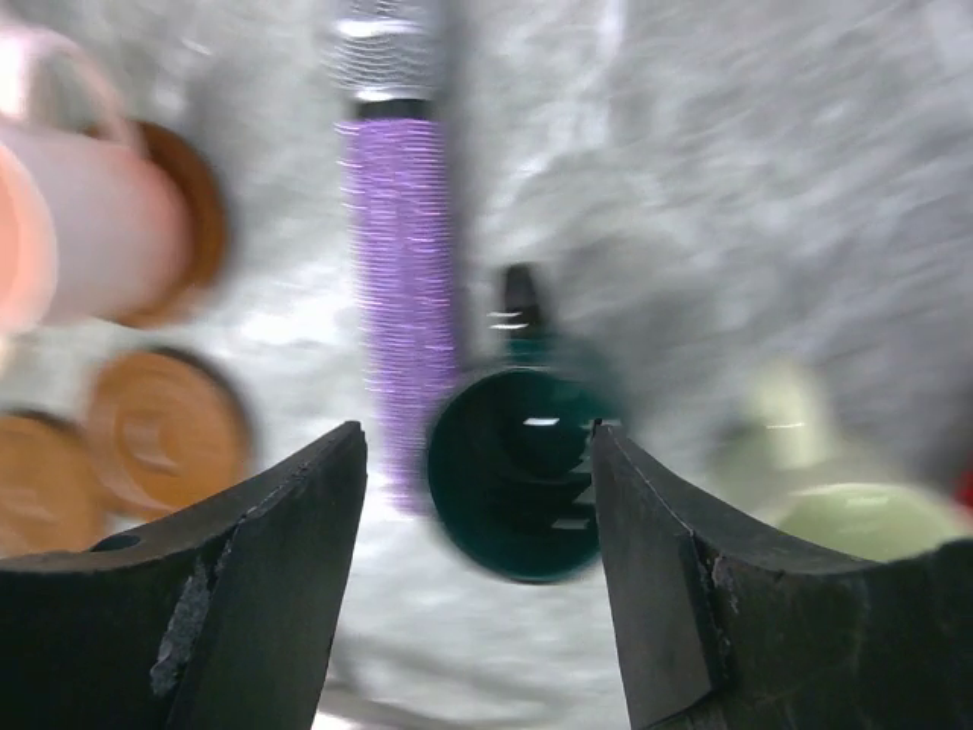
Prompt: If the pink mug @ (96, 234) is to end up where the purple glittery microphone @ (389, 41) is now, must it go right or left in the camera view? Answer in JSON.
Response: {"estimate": "right"}

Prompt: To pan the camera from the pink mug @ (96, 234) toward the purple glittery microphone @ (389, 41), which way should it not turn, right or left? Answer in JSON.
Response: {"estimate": "left"}

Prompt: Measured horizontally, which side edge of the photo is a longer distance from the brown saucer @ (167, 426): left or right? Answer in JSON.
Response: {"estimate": "right"}

